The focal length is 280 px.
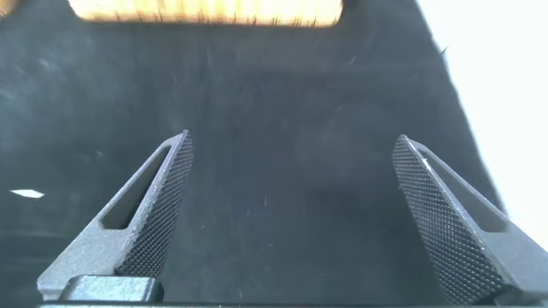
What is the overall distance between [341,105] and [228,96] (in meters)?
0.139

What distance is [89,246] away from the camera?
76mm

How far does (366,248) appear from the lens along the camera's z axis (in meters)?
0.262

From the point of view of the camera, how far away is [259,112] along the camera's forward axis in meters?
0.333

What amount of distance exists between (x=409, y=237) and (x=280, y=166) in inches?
5.71

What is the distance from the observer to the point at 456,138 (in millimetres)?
319

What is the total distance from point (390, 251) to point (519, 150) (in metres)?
0.201

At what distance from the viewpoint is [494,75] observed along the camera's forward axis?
14.43 inches

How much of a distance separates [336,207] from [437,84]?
0.221 m

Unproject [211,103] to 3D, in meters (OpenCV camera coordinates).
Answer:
(-0.073, -0.064, 0.337)

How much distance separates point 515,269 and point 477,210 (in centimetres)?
2.3

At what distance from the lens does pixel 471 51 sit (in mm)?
386

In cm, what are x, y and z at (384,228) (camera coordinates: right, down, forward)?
(10.9, 7.0, 27.0)

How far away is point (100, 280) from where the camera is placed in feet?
0.220

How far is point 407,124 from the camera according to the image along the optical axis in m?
0.327

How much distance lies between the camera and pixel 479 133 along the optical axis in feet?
1.058

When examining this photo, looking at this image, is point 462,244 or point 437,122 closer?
point 462,244

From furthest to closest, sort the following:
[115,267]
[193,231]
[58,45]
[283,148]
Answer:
[58,45]
[283,148]
[193,231]
[115,267]

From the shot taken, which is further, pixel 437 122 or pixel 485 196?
pixel 437 122

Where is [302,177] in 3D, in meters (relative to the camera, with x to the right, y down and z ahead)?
(0.032, 0.022, 0.295)

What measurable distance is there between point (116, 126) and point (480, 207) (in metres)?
0.343

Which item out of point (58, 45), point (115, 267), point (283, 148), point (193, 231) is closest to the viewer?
point (115, 267)

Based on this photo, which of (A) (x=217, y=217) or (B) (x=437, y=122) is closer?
(A) (x=217, y=217)
